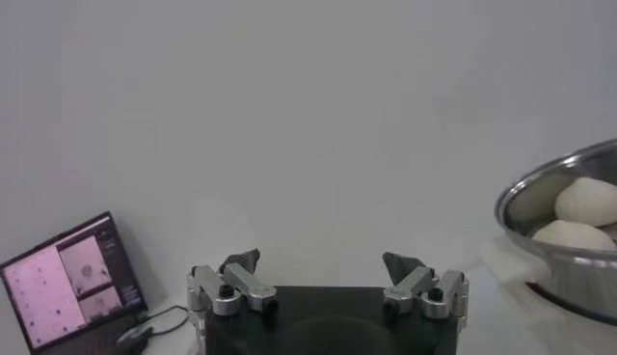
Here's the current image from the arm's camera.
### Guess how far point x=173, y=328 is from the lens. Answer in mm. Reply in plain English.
About 567 millimeters.

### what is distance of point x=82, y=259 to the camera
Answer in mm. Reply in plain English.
Its depth is about 755 millimeters.

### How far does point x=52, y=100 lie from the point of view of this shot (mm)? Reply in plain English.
About 738 millimeters from the camera.

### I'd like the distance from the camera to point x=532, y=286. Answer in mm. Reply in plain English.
It's about 351 millimeters away.

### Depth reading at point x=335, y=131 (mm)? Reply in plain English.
Roughly 670 millimeters.

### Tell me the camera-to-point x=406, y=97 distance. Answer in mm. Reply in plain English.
That's 642 millimeters.

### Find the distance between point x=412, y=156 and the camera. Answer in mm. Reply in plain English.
Looks like 659 millimeters.

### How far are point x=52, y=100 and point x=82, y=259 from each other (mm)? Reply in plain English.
The distance is about 383 millimeters.

